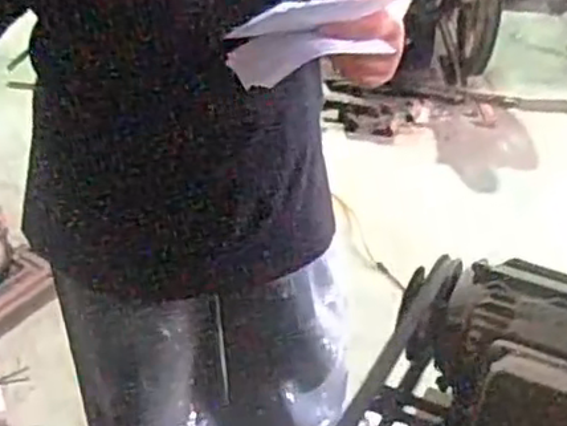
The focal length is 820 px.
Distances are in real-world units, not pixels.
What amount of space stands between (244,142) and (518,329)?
52.0 centimetres

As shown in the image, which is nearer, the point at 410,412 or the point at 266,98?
the point at 410,412

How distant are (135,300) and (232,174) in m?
0.261

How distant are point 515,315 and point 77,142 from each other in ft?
2.216

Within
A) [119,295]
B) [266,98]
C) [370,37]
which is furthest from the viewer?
[119,295]

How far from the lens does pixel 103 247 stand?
1.265m

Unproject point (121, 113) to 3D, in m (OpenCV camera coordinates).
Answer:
(-0.229, -0.138, 1.186)

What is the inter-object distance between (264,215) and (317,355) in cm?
30.2

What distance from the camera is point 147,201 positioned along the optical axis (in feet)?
4.080

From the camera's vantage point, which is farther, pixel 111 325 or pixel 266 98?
pixel 111 325

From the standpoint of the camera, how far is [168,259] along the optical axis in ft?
4.188

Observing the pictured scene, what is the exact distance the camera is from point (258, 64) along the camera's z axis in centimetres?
85.6

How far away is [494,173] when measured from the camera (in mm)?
2853

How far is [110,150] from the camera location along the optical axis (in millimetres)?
1208

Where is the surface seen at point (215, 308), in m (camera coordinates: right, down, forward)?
(-0.111, 0.157, 1.330)

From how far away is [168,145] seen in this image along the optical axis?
1207 millimetres

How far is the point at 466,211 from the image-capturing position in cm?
283.2

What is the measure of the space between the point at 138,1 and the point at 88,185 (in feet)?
0.922

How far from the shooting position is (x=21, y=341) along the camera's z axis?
197.1cm

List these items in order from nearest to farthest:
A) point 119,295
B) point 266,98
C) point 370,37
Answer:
point 370,37 → point 266,98 → point 119,295

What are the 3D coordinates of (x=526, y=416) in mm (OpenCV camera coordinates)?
(272, 227, 893)

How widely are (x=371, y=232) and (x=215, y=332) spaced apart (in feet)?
5.330

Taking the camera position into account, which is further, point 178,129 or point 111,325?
point 111,325
